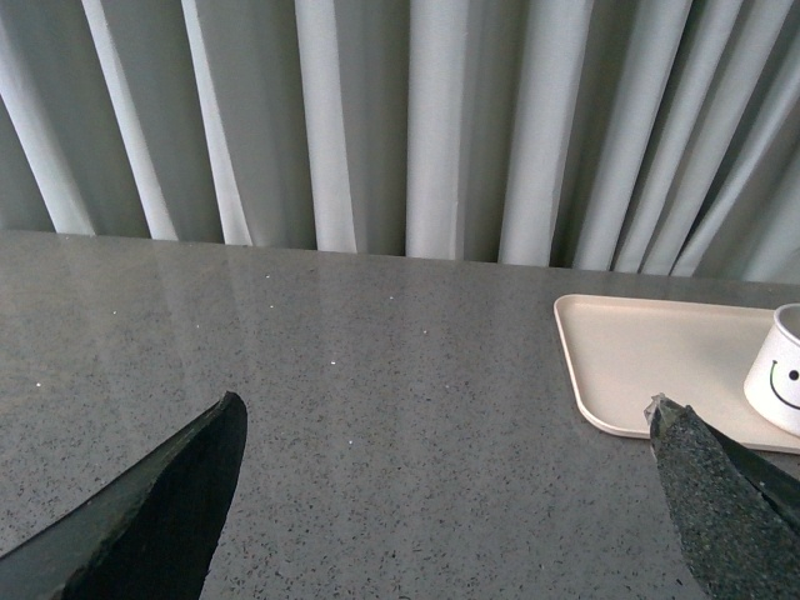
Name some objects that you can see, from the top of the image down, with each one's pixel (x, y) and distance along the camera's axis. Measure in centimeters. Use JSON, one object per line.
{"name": "gray curtain", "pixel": [651, 136], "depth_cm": 58.2}
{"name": "beige tray", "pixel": [620, 353], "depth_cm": 51.7}
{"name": "white smiley mug", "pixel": [771, 386], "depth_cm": 41.9}

